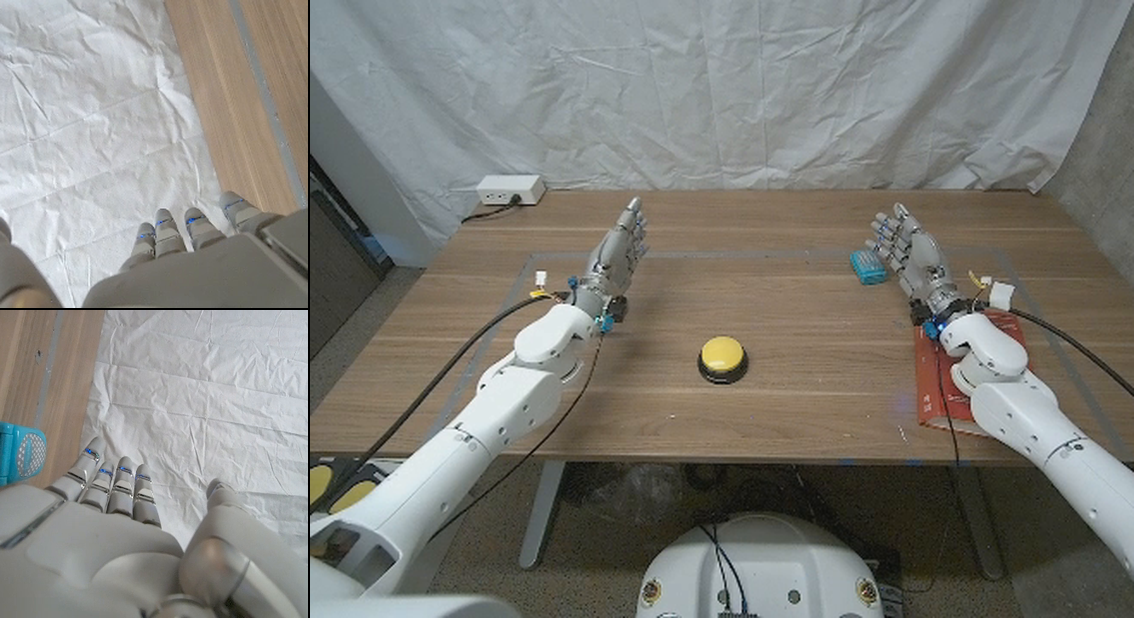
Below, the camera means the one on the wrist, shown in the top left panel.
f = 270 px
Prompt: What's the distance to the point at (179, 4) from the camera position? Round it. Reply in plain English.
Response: The point at (179, 4) has a depth from the camera of 20 inches.

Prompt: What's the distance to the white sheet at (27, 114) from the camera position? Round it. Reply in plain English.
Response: The white sheet at (27, 114) has a depth from the camera of 23 inches.

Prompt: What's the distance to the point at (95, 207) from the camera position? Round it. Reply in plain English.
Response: The point at (95, 207) has a depth from the camera of 21 inches.

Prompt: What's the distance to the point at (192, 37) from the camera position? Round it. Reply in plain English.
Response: The point at (192, 37) has a depth from the camera of 19 inches.

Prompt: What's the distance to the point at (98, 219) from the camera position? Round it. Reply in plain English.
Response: The point at (98, 219) has a depth from the camera of 21 inches.

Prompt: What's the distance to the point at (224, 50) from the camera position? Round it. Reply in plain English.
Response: The point at (224, 50) has a depth from the camera of 14 inches.

